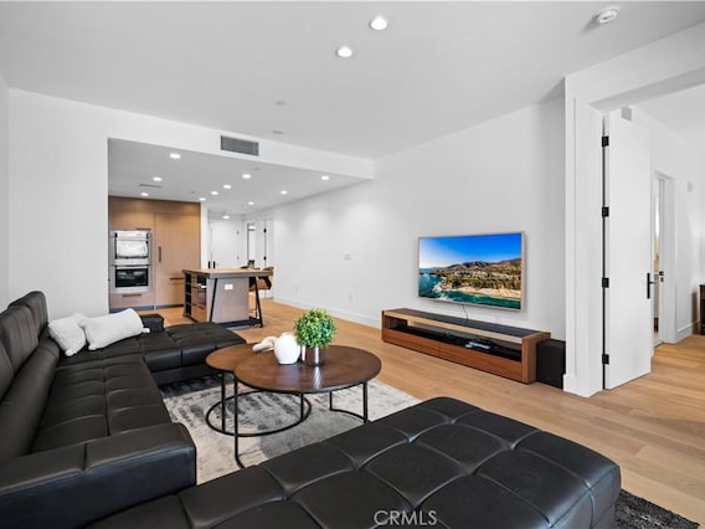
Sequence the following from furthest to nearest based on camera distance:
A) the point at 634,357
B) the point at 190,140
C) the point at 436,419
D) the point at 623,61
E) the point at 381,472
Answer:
the point at 190,140 → the point at 634,357 → the point at 623,61 → the point at 436,419 → the point at 381,472

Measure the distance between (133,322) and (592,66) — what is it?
462 centimetres

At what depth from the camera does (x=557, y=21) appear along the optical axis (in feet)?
8.22

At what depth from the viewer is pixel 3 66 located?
303cm

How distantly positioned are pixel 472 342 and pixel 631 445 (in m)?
1.91

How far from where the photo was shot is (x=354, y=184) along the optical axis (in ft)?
21.8

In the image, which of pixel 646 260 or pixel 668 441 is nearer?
pixel 668 441

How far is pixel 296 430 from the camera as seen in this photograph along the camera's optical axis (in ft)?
8.40

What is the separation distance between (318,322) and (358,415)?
3.00 ft

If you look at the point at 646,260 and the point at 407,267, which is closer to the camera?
the point at 646,260

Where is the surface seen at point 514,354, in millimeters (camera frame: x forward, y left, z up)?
(3761, -1654, -919)

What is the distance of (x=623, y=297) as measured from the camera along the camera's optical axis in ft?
11.2

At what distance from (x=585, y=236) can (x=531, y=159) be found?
1.19 m

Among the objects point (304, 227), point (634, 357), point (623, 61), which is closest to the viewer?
point (623, 61)

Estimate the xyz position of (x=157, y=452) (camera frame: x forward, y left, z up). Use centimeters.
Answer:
(121, 64, -62)

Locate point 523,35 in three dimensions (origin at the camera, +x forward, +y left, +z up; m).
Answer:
(2.65, -1.23, 1.65)

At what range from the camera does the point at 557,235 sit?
3.75 meters

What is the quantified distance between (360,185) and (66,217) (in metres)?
4.26

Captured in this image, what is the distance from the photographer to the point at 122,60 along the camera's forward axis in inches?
116

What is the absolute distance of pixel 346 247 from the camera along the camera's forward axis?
22.7ft

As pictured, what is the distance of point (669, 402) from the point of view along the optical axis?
3.04 m

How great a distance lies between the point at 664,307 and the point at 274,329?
5.55 meters

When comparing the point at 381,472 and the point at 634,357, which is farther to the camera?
the point at 634,357
